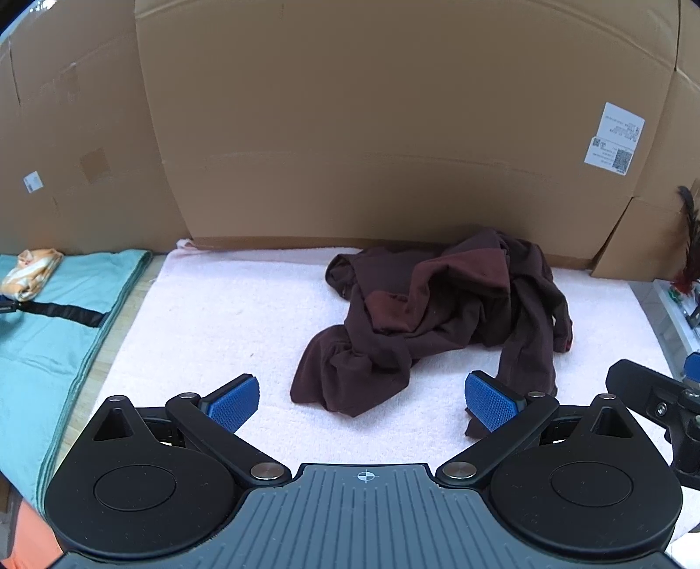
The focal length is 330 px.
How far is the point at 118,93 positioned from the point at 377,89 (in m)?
0.36

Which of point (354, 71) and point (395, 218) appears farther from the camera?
point (395, 218)

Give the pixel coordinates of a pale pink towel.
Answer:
[228, 332]

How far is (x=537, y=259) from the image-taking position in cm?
37.3

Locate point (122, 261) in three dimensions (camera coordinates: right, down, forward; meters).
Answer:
(-0.479, -0.079, 0.519)

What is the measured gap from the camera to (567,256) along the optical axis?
437 millimetres

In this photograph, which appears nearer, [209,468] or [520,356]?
[209,468]

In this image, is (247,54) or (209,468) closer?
(209,468)

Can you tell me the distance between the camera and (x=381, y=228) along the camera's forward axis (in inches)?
17.35

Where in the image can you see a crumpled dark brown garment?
[433,315]

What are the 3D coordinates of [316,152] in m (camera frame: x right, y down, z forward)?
(-0.057, -0.176, 0.361)

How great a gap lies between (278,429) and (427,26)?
16.90 inches

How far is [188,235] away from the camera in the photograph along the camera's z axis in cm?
49.3

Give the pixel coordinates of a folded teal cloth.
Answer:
(56,332)

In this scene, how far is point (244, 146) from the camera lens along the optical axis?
14.00 inches

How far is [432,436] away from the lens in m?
0.30

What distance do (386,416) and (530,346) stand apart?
170mm

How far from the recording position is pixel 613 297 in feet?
1.38

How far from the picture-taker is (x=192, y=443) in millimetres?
74

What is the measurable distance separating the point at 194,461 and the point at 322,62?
1.169 ft
